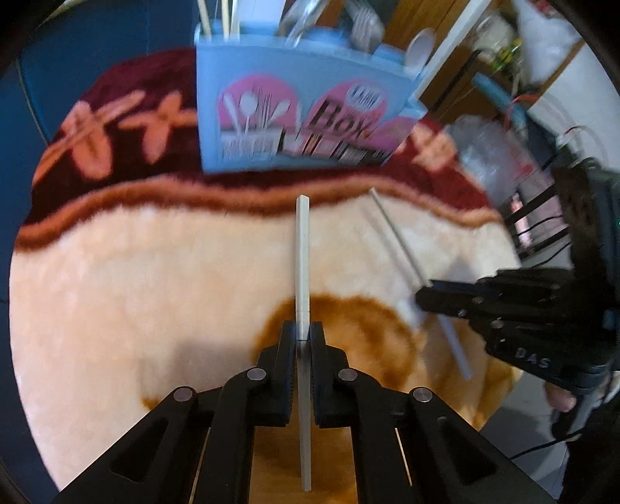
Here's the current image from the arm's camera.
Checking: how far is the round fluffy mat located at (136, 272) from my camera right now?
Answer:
12.3 cm
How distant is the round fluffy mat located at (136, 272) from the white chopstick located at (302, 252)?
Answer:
10.7 cm
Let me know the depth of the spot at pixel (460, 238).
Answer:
21.3 cm
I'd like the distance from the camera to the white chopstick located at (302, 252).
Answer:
14.6 cm
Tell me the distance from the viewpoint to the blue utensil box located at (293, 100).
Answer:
12.4 cm
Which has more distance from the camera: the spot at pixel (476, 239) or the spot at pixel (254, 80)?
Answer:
The spot at pixel (476, 239)
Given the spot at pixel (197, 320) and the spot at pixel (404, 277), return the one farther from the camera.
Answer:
The spot at pixel (404, 277)
